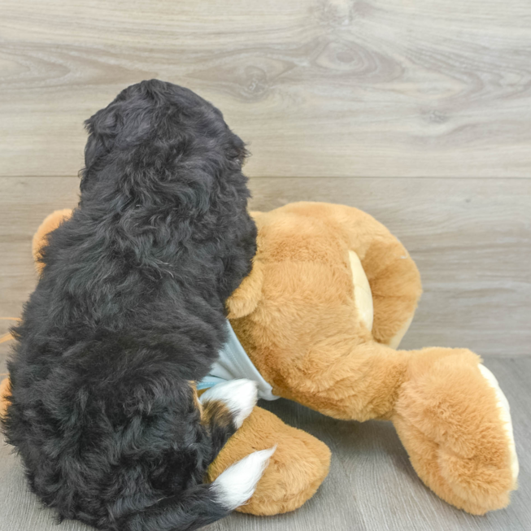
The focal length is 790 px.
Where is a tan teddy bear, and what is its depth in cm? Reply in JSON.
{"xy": [349, 361], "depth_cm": 55.2}
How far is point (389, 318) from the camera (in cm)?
62.5
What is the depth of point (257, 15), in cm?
64.9
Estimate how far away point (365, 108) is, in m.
0.668
